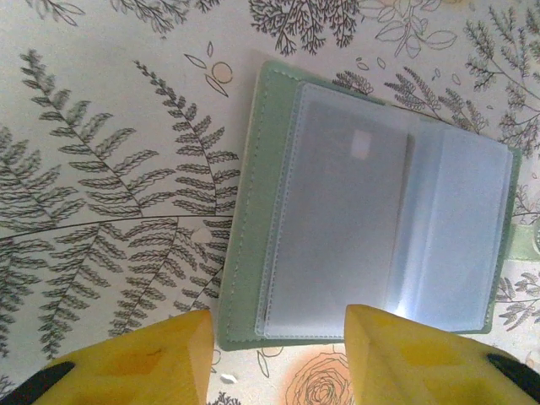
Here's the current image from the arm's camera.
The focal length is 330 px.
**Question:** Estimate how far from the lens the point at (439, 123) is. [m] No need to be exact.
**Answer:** 0.15 m

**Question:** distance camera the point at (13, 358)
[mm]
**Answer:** 99 mm

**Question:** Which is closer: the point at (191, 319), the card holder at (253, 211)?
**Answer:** The point at (191, 319)

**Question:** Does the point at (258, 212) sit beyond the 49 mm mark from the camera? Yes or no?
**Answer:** Yes

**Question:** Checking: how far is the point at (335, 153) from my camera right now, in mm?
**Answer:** 127 mm

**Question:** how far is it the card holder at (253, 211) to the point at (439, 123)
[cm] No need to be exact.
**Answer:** 9 cm

